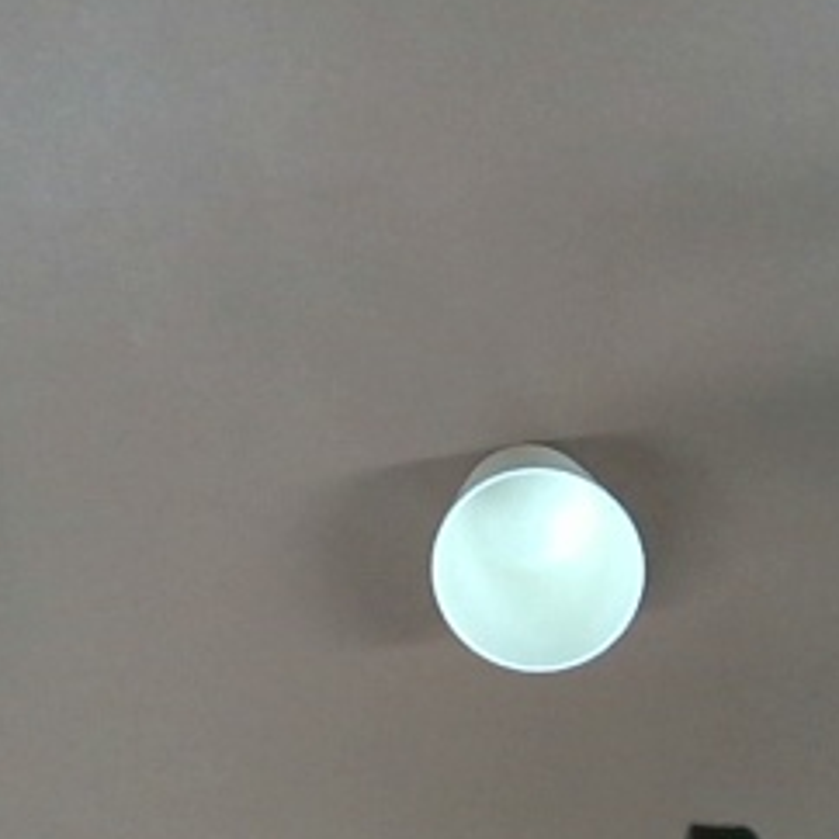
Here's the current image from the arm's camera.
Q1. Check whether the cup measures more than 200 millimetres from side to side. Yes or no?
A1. No

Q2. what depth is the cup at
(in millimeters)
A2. 501 millimetres

